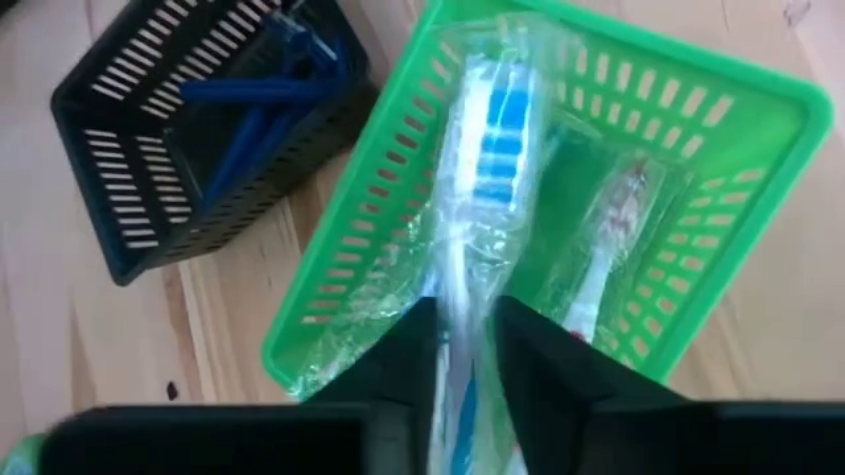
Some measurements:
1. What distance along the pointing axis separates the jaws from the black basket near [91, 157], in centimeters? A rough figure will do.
The black basket near [91, 157]: 12 centimeters.
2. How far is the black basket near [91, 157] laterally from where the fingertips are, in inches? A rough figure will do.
7 inches left.
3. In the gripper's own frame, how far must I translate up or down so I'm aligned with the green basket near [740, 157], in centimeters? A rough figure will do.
Go 4 centimeters up.
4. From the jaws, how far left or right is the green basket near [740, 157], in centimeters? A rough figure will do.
For the green basket near [740, 157]: 8 centimeters right.
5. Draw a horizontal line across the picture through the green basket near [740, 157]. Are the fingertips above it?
No.
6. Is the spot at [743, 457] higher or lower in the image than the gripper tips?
In the image, the spot at [743, 457] appears lower than the gripper tips.
